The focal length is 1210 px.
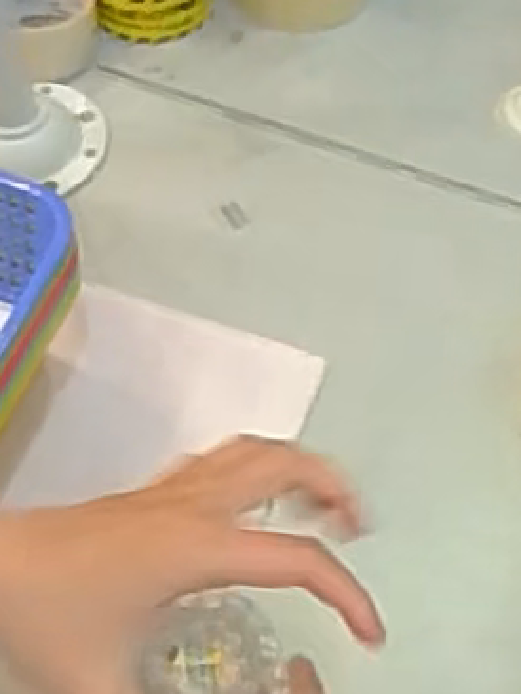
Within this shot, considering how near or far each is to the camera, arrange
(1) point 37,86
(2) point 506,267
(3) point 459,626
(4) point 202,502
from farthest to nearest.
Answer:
(1) point 37,86 > (2) point 506,267 > (3) point 459,626 > (4) point 202,502

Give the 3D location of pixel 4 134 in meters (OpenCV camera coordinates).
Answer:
(-0.181, -0.150, 0.841)

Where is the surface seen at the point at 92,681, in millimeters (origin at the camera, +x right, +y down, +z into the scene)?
(-54, 106, 405)

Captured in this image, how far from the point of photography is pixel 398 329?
78.2 centimetres

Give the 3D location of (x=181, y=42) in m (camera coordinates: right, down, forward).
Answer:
(-0.063, -0.242, 0.940)

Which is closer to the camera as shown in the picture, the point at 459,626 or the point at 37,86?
the point at 459,626

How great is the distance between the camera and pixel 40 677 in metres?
0.407

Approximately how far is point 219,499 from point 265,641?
53 mm

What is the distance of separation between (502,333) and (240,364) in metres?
0.168

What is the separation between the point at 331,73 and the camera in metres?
0.927

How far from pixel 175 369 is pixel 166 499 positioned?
0.337 meters

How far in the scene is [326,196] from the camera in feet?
2.809

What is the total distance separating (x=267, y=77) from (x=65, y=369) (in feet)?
0.992

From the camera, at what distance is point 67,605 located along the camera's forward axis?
1.343ft

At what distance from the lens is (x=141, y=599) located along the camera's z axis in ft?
1.351

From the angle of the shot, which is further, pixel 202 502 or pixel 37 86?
pixel 37 86

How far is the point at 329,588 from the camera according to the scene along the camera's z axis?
16.95 inches

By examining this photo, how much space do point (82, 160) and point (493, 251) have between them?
0.301 m

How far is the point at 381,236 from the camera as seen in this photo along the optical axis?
0.827 meters

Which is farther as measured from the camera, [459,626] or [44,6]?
[44,6]

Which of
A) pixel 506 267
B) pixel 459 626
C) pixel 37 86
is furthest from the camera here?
pixel 37 86

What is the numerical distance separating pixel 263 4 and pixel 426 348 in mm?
345

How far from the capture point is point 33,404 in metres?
0.762
